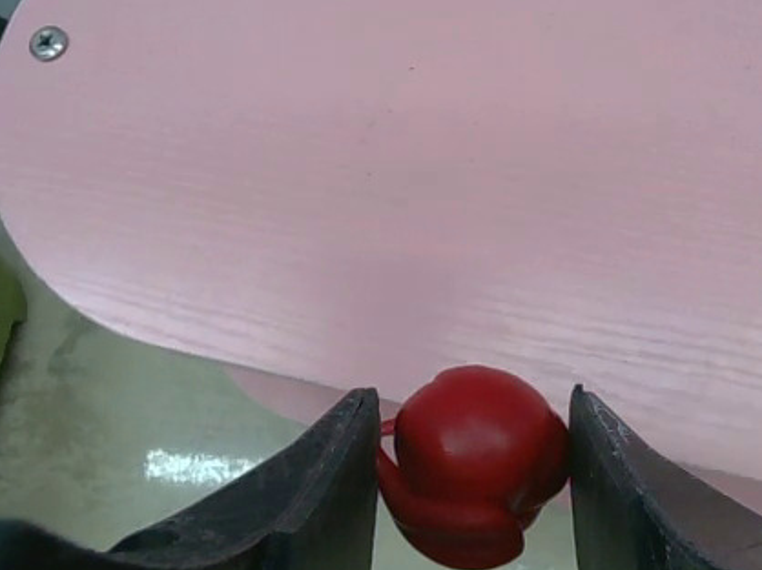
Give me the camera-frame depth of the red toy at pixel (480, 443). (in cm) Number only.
12.8
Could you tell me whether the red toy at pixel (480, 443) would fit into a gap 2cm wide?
no
